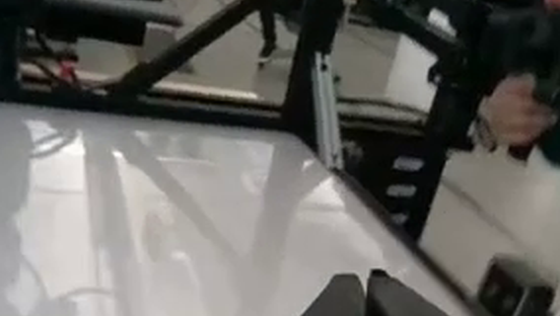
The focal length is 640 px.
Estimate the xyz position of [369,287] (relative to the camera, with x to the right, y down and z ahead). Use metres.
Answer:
(0.014, 0.020, 0.099)

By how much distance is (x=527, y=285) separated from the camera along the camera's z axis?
437mm

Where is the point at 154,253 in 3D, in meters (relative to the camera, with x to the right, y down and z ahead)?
(-0.092, 0.072, 0.476)

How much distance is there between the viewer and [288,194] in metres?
0.64

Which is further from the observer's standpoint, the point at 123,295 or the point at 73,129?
the point at 73,129

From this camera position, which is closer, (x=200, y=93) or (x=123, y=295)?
(x=123, y=295)

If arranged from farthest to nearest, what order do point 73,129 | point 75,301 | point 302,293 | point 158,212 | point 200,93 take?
point 200,93
point 73,129
point 158,212
point 302,293
point 75,301

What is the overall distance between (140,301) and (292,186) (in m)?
0.27

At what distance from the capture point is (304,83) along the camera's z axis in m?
0.81

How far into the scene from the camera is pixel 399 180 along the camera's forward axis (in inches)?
35.89

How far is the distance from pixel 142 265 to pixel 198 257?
0.04 m

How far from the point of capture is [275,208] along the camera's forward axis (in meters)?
0.60

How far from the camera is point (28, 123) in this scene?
0.66 metres

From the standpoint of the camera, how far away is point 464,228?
3.17 m

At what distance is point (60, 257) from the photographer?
44.4cm

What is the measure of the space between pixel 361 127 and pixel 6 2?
1.493 ft

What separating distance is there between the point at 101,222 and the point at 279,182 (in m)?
0.21

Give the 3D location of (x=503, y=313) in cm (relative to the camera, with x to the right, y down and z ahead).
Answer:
(16.3, 11.3, 45.2)

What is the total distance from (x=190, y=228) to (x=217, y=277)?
0.07 metres

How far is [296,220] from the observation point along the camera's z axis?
1.929 feet

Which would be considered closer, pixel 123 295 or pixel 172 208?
pixel 123 295

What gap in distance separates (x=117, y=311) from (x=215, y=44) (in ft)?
1.74

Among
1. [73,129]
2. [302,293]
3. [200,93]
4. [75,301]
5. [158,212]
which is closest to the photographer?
[75,301]
